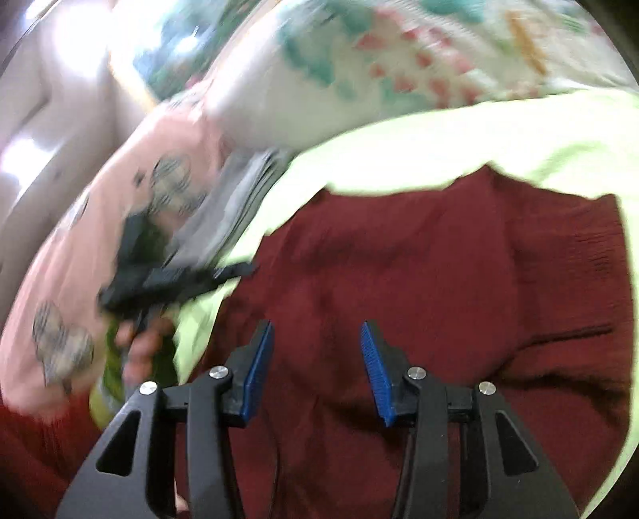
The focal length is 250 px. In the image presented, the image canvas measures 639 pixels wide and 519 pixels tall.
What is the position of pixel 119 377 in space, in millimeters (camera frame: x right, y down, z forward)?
(-212, 122, 182)

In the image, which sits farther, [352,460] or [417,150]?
[417,150]

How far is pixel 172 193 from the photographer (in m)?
0.64

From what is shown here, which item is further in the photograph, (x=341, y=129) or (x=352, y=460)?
(x=341, y=129)

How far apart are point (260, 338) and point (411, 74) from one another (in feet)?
1.52

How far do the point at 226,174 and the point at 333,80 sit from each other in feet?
1.50

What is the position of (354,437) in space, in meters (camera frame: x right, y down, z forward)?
(0.027, 0.124, 0.144)

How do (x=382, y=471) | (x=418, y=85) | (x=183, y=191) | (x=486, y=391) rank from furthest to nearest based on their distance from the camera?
1. (x=183, y=191)
2. (x=418, y=85)
3. (x=382, y=471)
4. (x=486, y=391)

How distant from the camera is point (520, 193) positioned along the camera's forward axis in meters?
0.17

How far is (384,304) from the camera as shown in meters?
0.20

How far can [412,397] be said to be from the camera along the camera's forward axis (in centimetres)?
6.8

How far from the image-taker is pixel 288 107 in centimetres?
49.9

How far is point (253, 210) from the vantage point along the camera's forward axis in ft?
1.92

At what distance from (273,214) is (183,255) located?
289mm

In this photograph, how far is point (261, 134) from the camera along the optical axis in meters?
0.61

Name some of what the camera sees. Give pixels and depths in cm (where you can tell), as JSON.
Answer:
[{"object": "pink heart-print cover", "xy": [119, 223]}, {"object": "sheet", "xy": [479, 139], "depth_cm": 24.3}]

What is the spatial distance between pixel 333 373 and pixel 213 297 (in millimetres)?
325

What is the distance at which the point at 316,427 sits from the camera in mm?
163
